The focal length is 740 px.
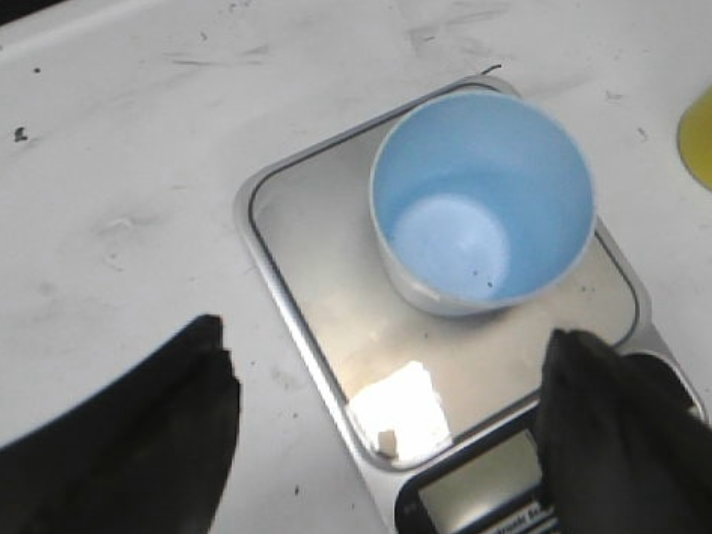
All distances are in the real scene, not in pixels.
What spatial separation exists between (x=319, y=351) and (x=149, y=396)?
8.59 inches

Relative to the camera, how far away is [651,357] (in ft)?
1.077

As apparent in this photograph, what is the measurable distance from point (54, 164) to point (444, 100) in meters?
0.214

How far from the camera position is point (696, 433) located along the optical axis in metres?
0.083

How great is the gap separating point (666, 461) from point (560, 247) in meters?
0.180

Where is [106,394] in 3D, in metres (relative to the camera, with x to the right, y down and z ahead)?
(-0.030, 0.015, 0.093)

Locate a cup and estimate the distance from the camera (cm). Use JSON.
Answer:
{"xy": [480, 203], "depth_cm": 31.3}

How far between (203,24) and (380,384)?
0.699 ft

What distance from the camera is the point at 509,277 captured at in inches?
12.18

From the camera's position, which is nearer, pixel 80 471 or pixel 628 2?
pixel 80 471

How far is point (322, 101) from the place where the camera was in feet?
1.240

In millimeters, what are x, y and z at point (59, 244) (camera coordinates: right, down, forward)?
(-138, -11, 356)

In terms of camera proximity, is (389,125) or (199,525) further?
(389,125)

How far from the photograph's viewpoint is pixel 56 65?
14.91 inches

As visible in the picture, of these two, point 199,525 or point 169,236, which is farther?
point 169,236

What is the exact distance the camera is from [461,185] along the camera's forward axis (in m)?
0.306

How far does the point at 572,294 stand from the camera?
12.48 inches

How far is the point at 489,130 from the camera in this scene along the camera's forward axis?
259mm
